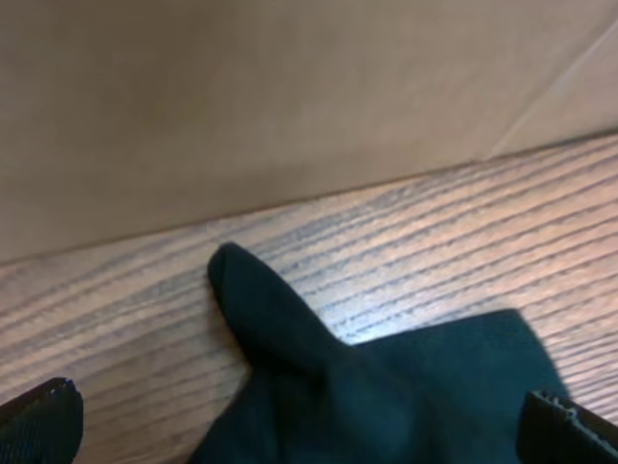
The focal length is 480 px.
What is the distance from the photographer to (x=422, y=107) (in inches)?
6.13

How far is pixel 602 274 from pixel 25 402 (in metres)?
0.216

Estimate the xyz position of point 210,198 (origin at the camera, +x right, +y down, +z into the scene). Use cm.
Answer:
(-3.7, -1.2, 18.0)

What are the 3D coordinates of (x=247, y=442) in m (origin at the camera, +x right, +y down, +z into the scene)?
(-0.022, 0.076, 0.172)

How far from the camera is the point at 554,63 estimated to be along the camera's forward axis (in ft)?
0.497

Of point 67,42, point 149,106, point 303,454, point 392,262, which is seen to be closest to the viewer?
point 67,42

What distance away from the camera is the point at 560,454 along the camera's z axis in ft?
0.264

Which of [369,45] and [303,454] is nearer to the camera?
[369,45]

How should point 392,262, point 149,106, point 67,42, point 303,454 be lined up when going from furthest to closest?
point 392,262 > point 303,454 > point 149,106 > point 67,42

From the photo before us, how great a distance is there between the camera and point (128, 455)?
17.0 cm

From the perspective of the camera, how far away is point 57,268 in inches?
7.54

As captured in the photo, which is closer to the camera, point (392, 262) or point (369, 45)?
point (369, 45)

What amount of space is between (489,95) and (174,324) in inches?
5.57

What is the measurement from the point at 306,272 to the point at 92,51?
0.124 m

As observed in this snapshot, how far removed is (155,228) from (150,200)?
0.029 m

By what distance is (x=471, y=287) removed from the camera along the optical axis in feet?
0.659

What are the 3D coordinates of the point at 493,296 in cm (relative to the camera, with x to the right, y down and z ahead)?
(7.7, 2.7, 20.0)

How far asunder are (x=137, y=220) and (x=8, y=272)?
0.193ft

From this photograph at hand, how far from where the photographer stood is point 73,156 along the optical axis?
127 millimetres

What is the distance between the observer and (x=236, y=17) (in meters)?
0.096

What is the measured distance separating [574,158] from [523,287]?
0.237 ft

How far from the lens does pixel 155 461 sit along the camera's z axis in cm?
17.0

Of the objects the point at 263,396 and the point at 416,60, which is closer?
the point at 416,60
